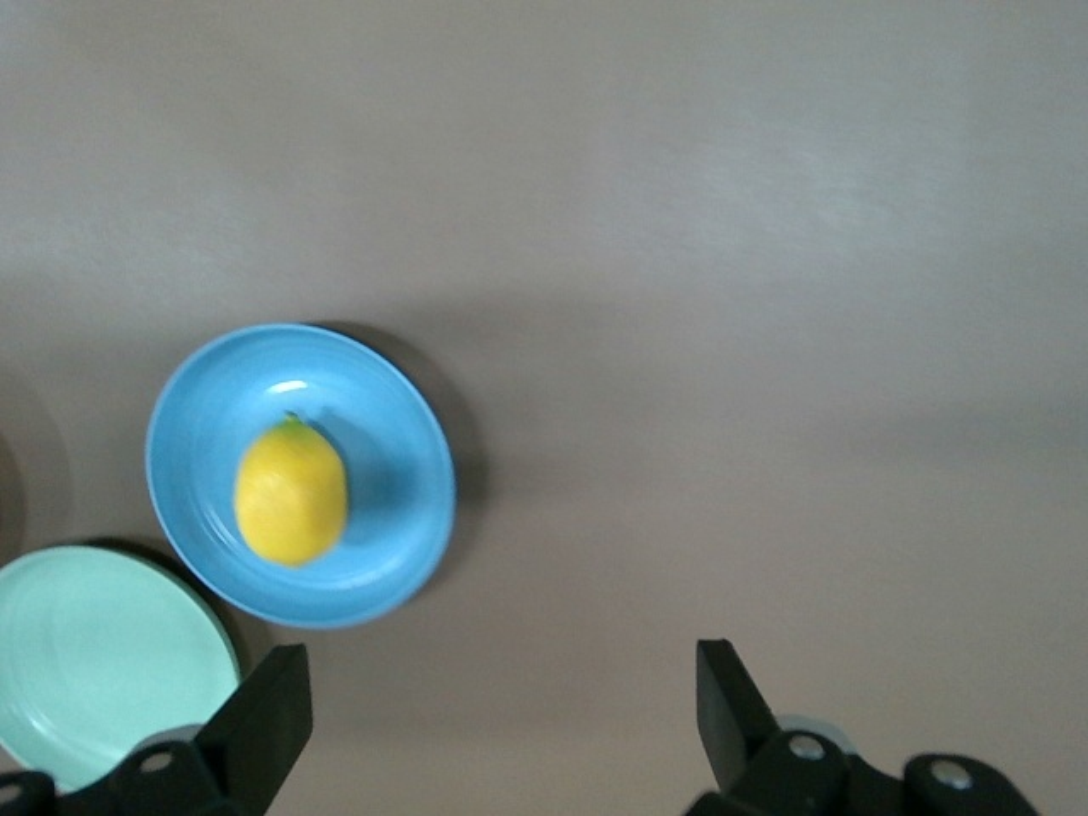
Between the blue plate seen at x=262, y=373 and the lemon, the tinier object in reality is the lemon.
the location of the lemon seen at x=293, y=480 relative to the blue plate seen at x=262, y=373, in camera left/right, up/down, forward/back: 33 millimeters right, 63 millimeters down and 35 millimeters back
